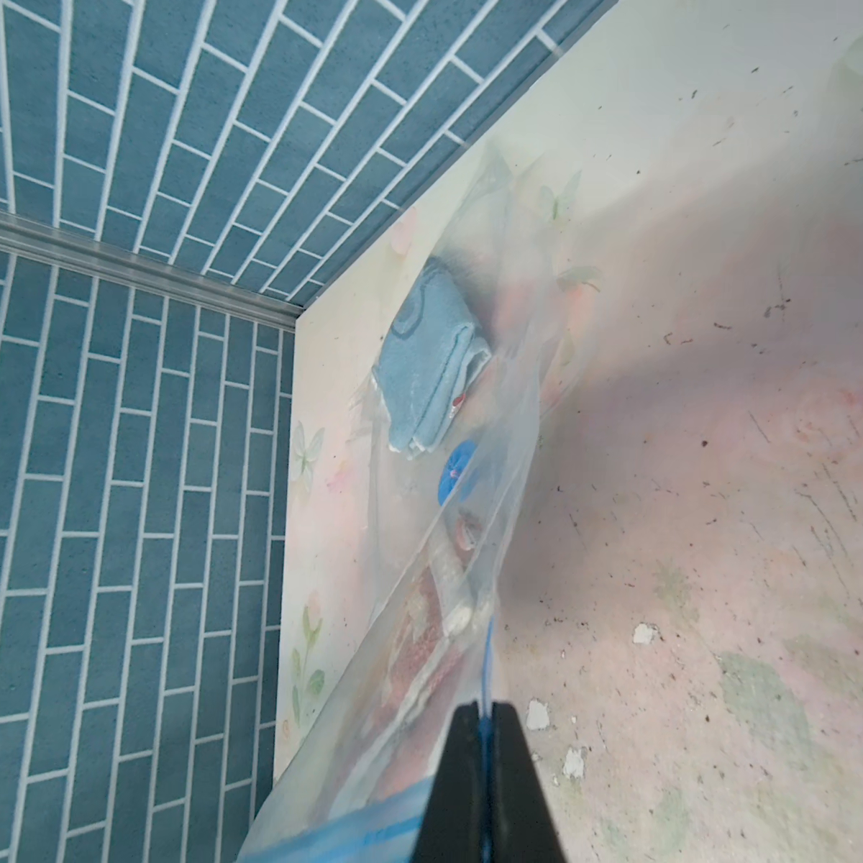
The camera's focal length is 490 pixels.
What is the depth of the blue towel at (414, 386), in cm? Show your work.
Physical span ~ 12.9 cm
Opposite edges: (388, 434), (463, 300)
Span in pixels = sqrt((463 - 388)**2 + (434 - 300)**2) = 154 px
Distance from the camera = focal length * physical span / span in pixels = 490 * 12.9 / 154 = 41.0 cm
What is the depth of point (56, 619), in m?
0.562
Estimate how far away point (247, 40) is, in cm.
40.0
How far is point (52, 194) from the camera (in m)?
0.551
